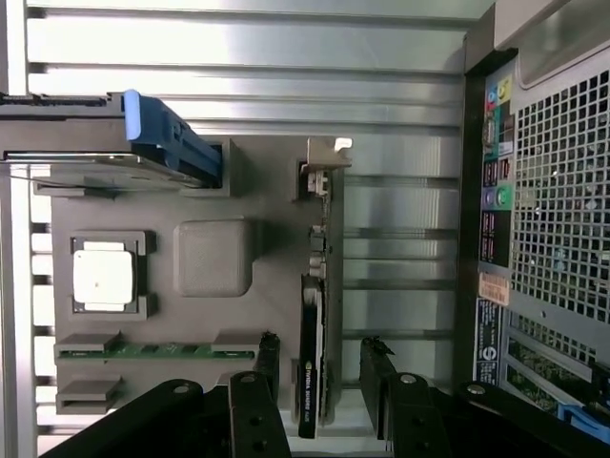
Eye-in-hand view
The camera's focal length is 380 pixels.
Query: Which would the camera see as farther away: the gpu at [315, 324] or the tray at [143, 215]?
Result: The tray.
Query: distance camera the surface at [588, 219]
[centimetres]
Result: 17.5 cm.
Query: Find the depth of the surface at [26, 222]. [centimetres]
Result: 28.4 cm.
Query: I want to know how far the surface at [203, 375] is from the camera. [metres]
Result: 0.287 m.
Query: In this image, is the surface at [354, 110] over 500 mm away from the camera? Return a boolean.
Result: False
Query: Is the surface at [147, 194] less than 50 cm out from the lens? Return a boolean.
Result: True
